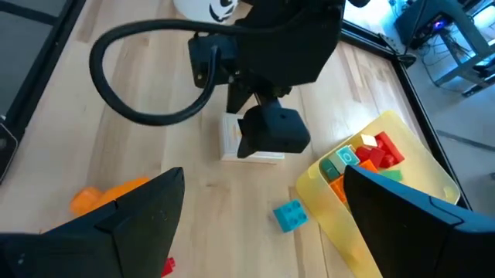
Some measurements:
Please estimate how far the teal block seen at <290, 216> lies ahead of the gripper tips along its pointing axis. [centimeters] 17.2 centimeters
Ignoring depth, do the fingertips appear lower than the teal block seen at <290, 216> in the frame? no
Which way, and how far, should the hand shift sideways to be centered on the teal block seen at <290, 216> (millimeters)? right by 46 millimeters
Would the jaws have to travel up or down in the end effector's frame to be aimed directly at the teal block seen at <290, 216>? down
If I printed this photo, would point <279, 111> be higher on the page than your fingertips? yes
